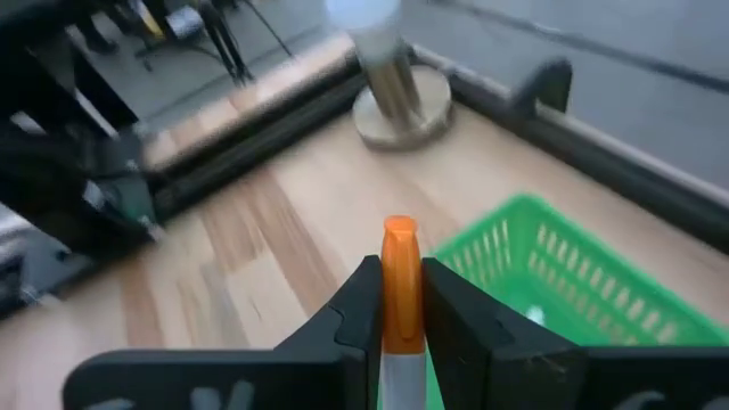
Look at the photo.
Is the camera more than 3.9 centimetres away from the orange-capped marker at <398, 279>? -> yes
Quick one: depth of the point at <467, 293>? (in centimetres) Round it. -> 8 centimetres
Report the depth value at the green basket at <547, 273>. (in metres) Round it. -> 0.22 metres
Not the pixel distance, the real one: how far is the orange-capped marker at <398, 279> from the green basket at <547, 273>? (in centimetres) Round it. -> 16 centimetres
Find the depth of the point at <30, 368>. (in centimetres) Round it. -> 30 centimetres
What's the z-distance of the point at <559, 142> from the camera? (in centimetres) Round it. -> 29 centimetres
